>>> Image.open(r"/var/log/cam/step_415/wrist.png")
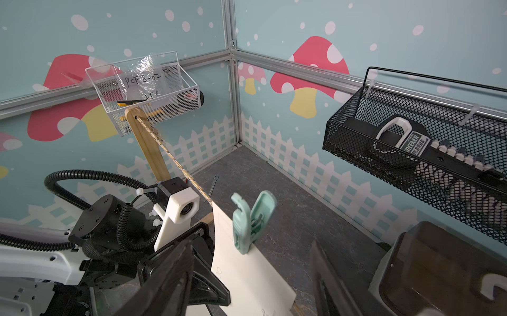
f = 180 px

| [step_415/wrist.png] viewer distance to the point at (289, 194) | 0.712 metres |
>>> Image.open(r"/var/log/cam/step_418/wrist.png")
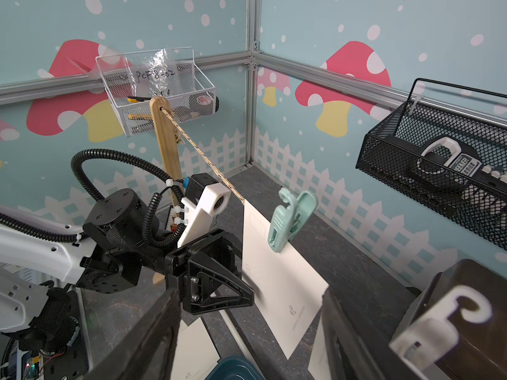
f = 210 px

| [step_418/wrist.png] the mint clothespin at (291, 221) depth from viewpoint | 0.150 metres |
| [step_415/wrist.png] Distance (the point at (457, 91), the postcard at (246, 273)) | 0.485 metres |
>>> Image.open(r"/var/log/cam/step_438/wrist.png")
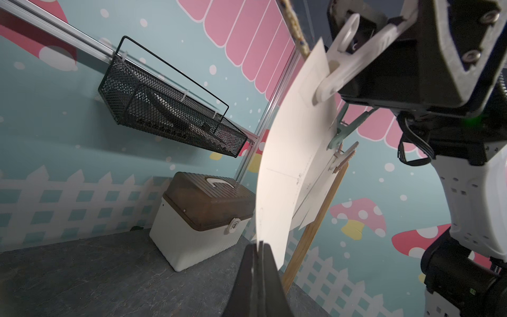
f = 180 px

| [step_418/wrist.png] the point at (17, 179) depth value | 0.520 metres |
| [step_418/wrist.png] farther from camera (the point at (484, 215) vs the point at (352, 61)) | the point at (352, 61) |
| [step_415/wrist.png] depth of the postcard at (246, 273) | 0.166 metres |
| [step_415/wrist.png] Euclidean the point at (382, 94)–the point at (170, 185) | 0.466 metres |
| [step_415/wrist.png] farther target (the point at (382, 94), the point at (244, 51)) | the point at (244, 51) |
